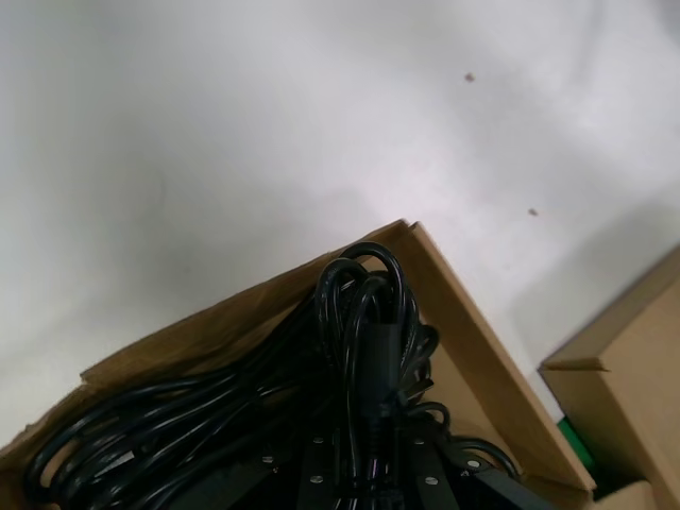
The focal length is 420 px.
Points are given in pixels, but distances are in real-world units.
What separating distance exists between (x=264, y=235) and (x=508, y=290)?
0.596 ft

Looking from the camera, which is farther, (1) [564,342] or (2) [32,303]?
(1) [564,342]

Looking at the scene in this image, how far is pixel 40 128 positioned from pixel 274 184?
0.16m

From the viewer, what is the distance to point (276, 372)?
0.763ft

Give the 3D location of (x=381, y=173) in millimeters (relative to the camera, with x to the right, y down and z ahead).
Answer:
(30, -63, 312)

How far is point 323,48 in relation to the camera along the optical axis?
1.104 feet

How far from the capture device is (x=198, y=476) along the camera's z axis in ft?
0.65

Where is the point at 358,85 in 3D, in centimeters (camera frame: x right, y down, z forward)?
(1.3, -13.8, 33.3)

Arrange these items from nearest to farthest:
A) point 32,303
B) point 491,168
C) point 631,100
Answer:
point 32,303 < point 491,168 < point 631,100

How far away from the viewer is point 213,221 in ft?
0.90

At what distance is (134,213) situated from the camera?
0.871 ft

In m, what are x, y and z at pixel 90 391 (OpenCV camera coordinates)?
(-0.116, 0.062, 0.190)

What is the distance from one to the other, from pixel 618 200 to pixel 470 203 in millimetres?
146

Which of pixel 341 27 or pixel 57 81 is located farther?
pixel 341 27

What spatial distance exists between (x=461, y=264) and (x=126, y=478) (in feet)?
0.78

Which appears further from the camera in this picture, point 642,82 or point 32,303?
point 642,82

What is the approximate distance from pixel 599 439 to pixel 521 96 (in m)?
0.28

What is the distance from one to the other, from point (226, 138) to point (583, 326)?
29.9 cm

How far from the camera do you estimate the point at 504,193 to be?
331 mm

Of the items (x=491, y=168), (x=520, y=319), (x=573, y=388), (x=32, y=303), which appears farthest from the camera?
(x=491, y=168)

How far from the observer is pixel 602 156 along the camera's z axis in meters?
0.37

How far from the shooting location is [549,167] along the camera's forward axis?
1.148 feet

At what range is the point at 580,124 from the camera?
0.37 metres
